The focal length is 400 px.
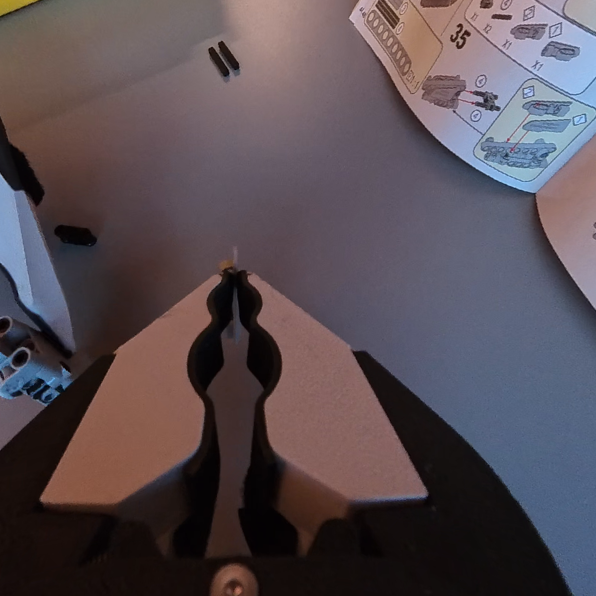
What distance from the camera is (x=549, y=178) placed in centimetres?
20.6

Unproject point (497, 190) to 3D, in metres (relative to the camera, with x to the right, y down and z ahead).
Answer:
(0.095, -0.052, 0.217)

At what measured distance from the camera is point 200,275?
8.05 inches

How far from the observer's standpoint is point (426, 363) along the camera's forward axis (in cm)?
17.9

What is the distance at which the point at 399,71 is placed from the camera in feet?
0.81

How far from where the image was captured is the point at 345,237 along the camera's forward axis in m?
0.21

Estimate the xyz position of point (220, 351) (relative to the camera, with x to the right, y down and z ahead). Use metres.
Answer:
(-0.022, 0.014, 0.106)

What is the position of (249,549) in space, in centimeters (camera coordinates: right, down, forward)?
(-2.0, 9.5, 14.8)

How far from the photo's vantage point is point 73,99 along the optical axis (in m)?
0.28

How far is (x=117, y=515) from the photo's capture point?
0.191ft

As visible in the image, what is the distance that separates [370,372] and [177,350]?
4.5 centimetres

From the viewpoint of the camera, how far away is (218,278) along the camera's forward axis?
12.4 cm

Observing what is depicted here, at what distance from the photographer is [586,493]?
0.509 ft
